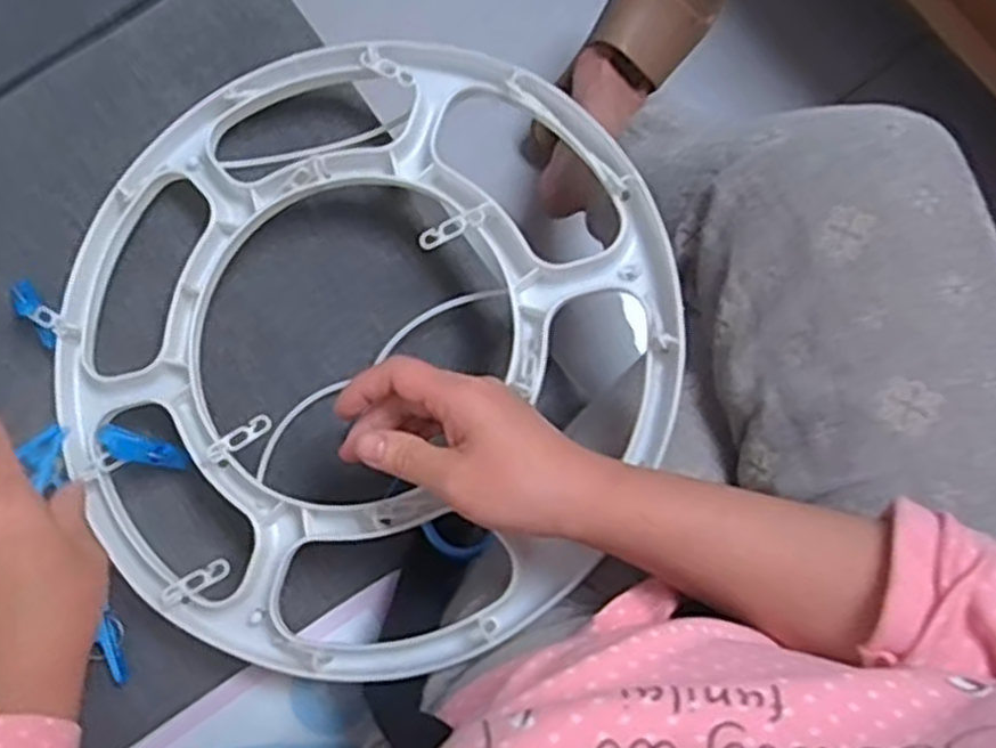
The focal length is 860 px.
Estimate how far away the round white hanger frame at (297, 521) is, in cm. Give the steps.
Endpoints: (35, 323), (686, 323)
Actual size ≈ 38.2 cm
Size in pixels = 686 - 35 = 651 px
Depth = focal length × actual size / size in pixels = 860 × 38.2 / 651 = 50.5 cm
